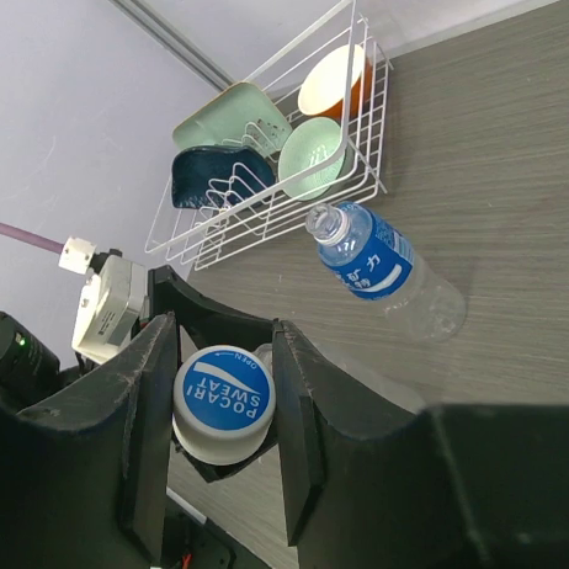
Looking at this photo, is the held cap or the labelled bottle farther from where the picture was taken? The labelled bottle
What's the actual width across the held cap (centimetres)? 2.7 centimeters
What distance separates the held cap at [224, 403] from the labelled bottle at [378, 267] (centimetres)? 29.5 centimeters
